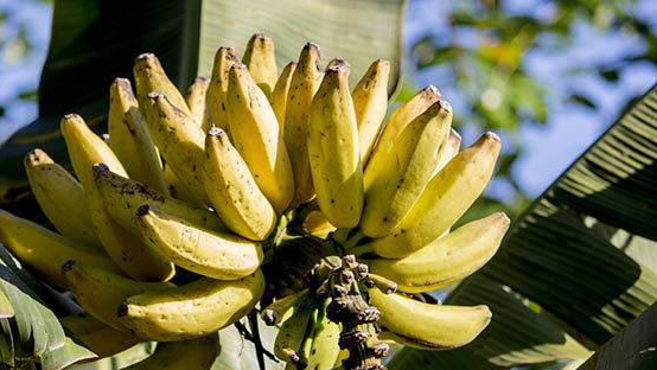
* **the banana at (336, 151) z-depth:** 109.5 centimeters
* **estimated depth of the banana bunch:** 108.7 centimeters
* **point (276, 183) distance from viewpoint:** 113.6 centimeters
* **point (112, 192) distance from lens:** 108.4 centimeters
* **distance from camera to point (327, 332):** 108.3 centimeters
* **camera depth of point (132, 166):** 122.9 centimeters
